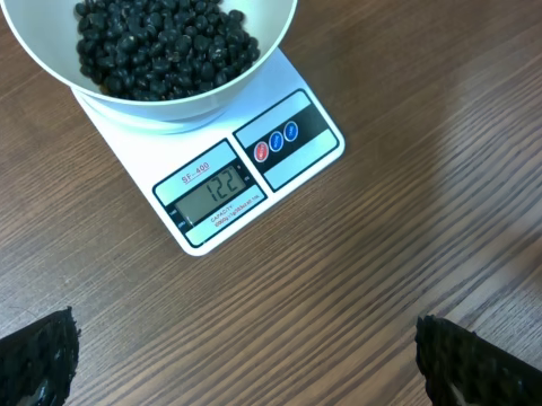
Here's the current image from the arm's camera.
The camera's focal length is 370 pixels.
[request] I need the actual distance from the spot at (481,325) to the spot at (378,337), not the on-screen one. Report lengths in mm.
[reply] 87 mm
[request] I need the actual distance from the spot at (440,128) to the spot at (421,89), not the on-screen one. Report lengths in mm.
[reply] 38 mm
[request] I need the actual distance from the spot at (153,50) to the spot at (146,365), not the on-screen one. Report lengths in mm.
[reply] 221 mm
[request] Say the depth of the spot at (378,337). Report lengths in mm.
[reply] 288 mm
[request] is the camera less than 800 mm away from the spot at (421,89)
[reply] Yes
